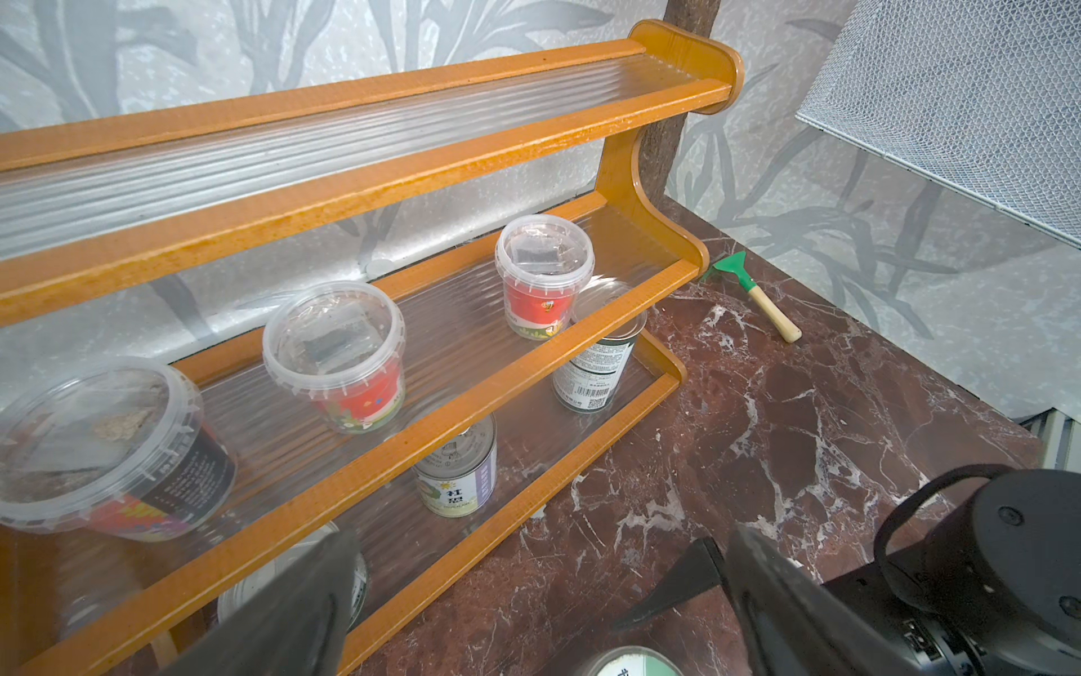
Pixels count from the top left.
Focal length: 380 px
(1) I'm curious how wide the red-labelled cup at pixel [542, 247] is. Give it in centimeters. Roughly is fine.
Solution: 6 centimeters
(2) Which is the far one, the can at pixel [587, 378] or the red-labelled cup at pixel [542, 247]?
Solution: the can
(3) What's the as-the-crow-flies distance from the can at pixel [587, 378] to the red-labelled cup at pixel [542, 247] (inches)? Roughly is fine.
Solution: 6 inches
